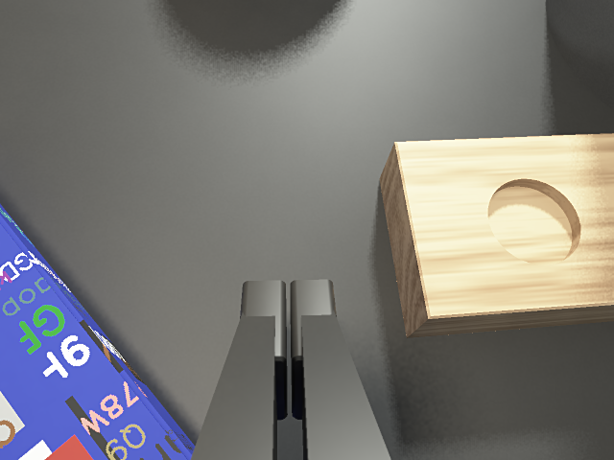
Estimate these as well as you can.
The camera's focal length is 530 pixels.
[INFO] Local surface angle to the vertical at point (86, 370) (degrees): 90
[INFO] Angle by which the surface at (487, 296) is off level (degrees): 0
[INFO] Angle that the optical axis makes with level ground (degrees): 66
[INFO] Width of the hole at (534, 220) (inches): 0.9
